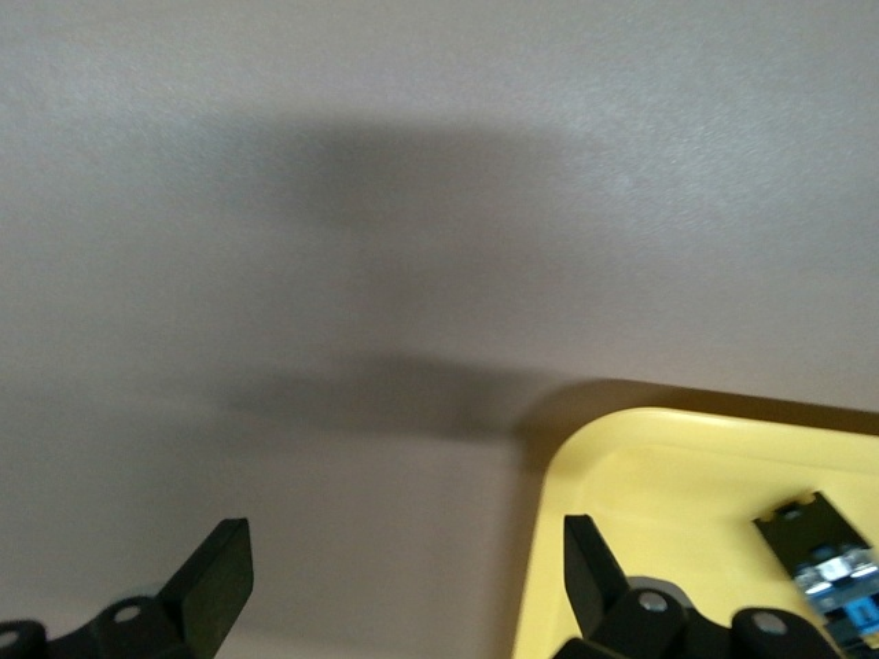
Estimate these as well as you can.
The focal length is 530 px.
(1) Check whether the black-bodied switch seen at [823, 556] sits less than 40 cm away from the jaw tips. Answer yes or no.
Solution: Yes.
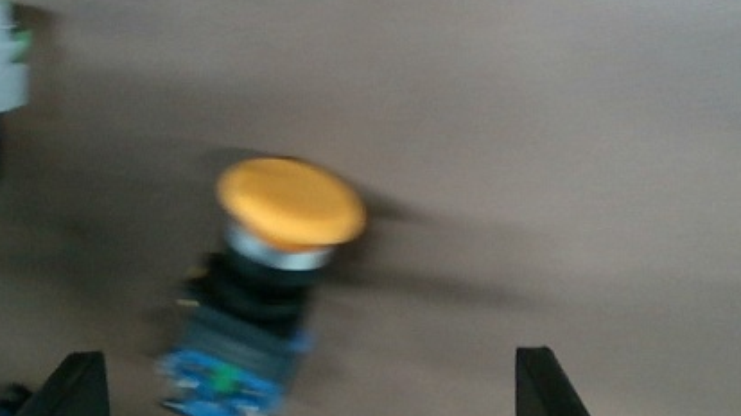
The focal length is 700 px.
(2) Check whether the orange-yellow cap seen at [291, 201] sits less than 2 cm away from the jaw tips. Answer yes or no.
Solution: No.
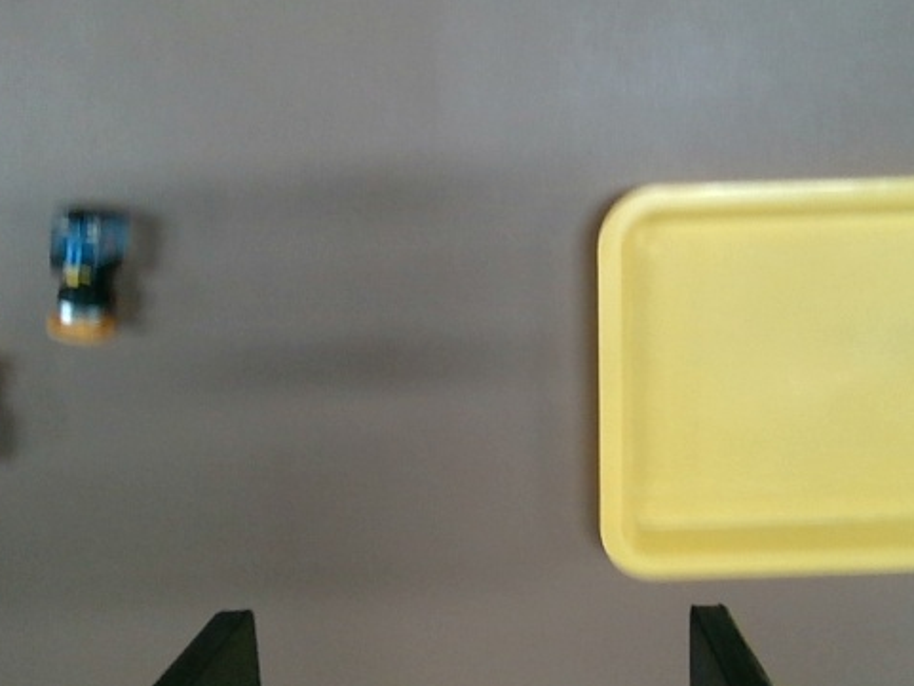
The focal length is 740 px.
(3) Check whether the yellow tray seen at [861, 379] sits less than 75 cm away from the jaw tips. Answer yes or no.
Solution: Yes.
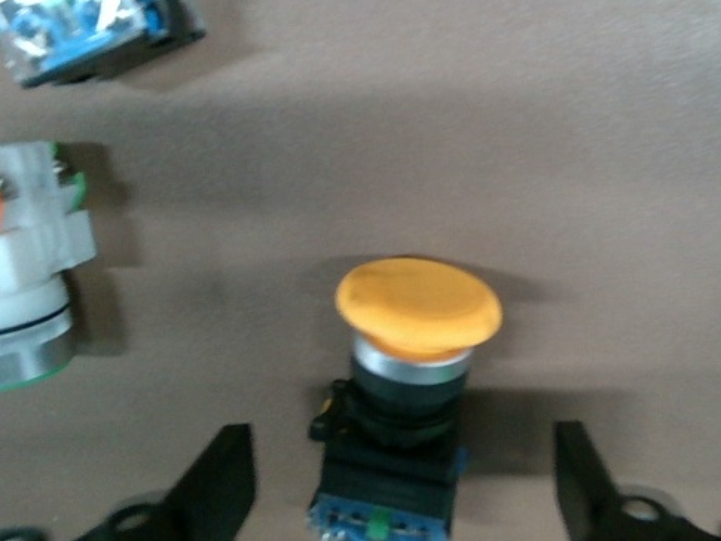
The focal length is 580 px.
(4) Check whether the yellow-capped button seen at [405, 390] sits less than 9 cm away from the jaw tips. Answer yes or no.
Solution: Yes.
